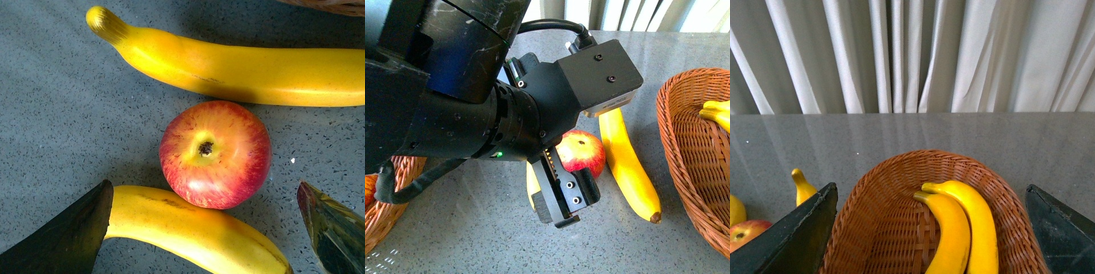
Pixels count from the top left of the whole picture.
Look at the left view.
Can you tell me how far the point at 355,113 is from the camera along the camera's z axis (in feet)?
0.531

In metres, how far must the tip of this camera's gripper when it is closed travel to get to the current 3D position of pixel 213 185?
0.022

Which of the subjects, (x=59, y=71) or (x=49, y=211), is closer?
(x=49, y=211)

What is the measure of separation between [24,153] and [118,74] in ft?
0.457

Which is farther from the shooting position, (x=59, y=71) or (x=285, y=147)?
(x=59, y=71)

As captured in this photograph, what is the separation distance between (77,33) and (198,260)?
0.885 ft

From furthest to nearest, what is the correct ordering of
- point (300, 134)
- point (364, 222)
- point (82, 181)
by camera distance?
point (82, 181) → point (300, 134) → point (364, 222)

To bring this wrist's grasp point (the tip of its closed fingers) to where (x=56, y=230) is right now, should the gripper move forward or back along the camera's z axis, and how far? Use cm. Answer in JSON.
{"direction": "back", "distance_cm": 3.4}

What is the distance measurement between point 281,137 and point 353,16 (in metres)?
0.109

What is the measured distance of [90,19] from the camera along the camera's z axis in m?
0.124

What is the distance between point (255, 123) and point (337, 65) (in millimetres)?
60

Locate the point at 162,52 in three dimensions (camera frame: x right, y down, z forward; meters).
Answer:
(-0.013, -0.060, 0.155)

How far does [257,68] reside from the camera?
0.506ft

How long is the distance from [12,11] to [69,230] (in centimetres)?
37.7

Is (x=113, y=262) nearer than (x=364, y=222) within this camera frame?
No

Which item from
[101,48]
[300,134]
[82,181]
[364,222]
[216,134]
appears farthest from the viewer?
[101,48]

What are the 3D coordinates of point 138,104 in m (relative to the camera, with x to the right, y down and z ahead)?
(-0.041, -0.035, 0.218)

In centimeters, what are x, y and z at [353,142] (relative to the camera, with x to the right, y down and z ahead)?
(12.1, 0.2, 15.9)

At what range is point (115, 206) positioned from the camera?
160 millimetres

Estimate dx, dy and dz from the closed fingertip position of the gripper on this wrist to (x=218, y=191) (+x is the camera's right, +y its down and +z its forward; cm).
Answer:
(1.1, 0.6, 2.1)

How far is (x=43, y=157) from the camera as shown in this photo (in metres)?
0.242

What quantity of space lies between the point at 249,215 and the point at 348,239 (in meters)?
0.101

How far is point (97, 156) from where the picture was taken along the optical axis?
0.221 meters

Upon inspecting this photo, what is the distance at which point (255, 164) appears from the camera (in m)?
0.122

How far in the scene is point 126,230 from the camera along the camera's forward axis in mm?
156

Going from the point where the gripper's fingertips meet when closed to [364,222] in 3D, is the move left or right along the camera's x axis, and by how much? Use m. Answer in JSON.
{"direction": "right", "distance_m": 0.050}

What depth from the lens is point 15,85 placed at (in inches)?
11.01
